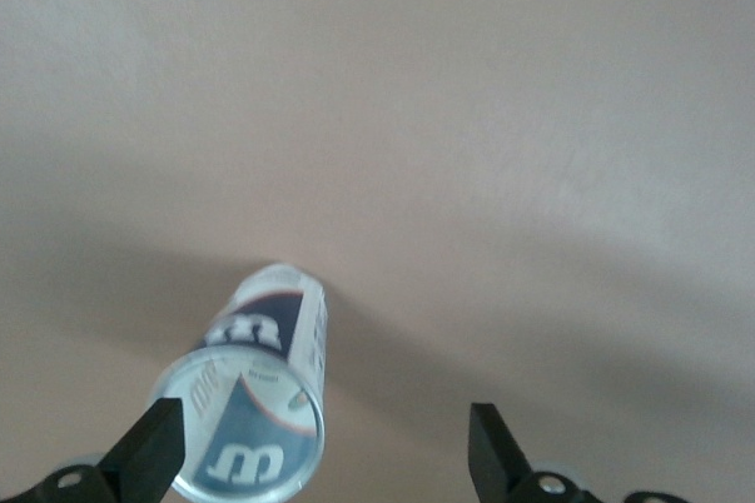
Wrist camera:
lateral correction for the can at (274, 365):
left
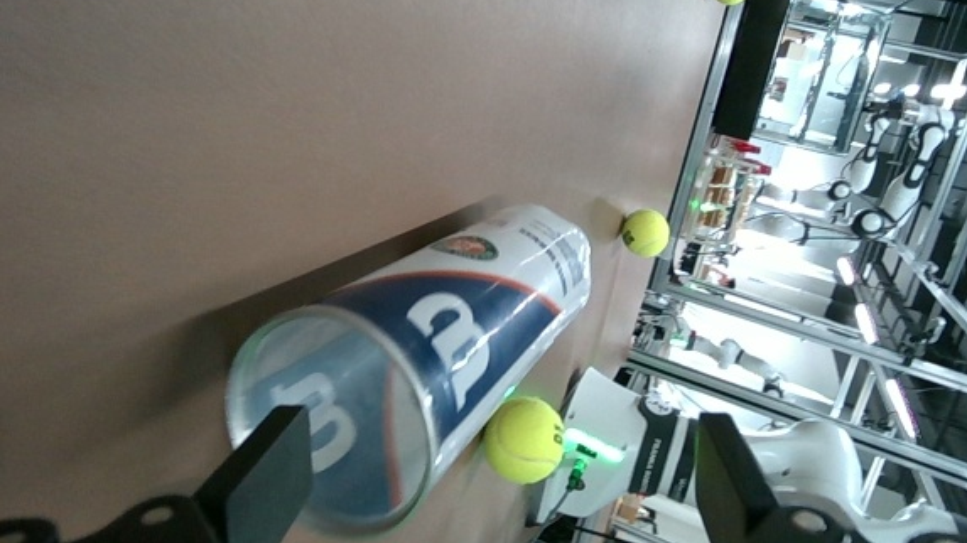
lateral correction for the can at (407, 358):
left
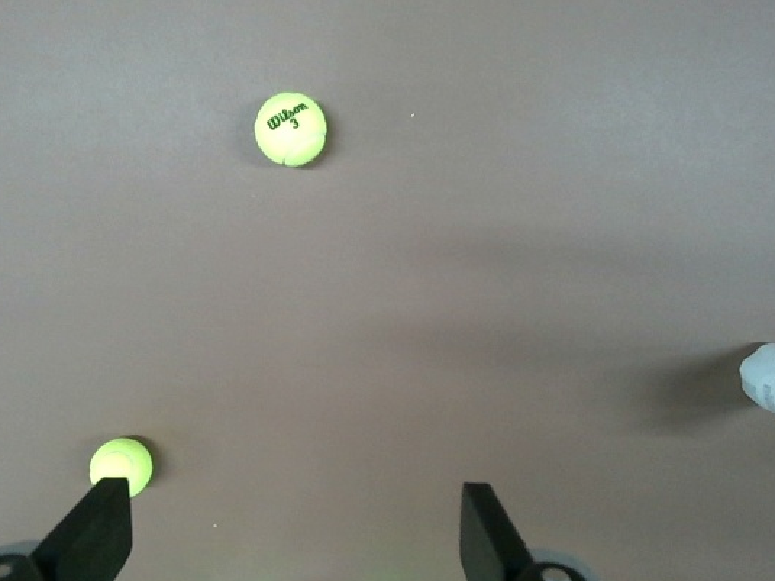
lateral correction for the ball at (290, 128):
left
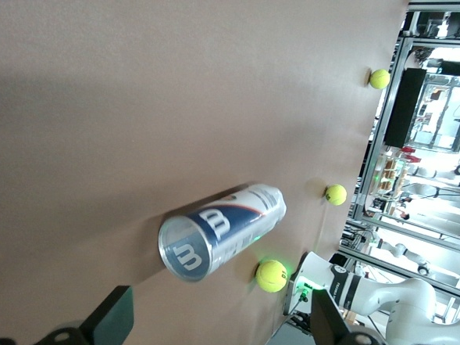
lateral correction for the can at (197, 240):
left
